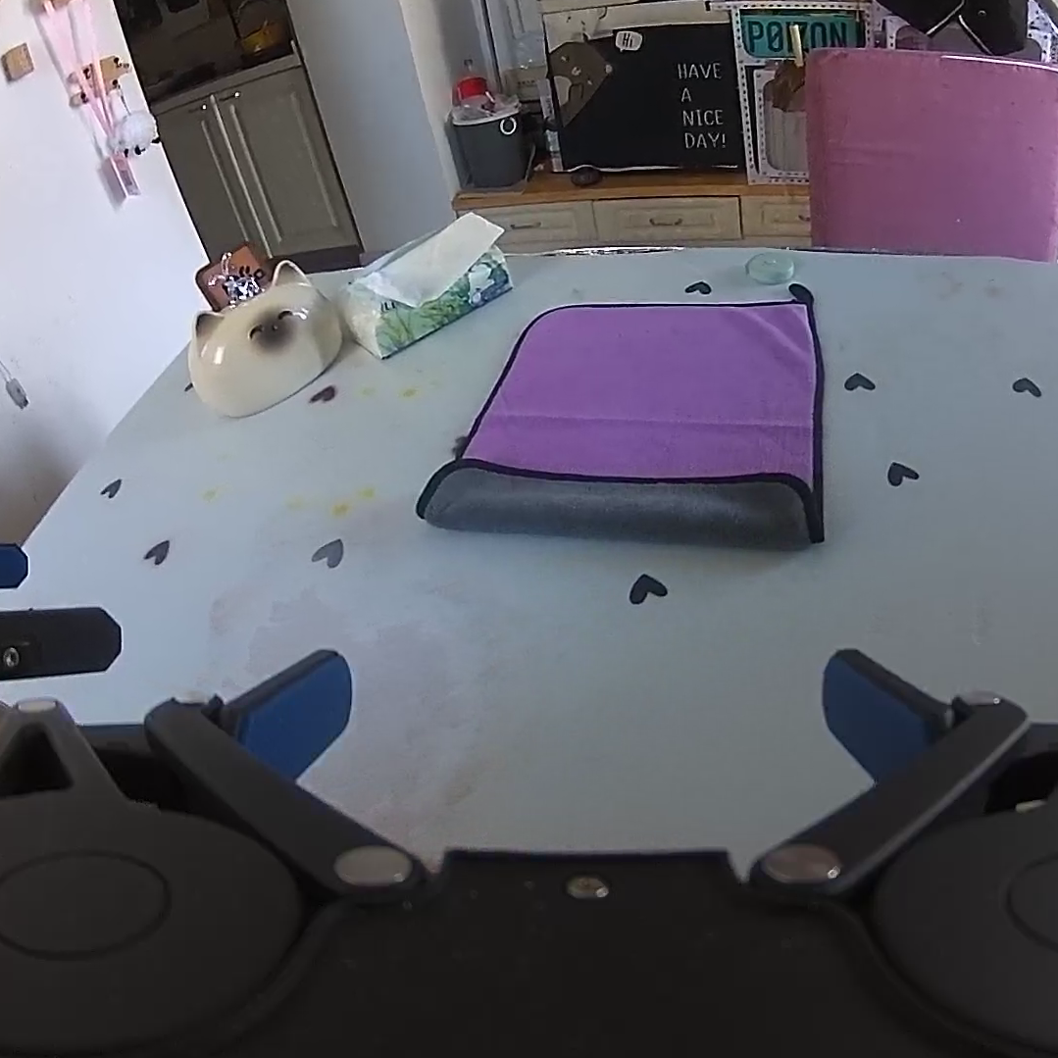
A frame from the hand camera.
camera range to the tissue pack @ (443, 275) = 73.6 cm
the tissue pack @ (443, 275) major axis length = 17.7 cm
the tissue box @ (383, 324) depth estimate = 71.3 cm
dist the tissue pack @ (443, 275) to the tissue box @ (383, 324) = 8.3 cm
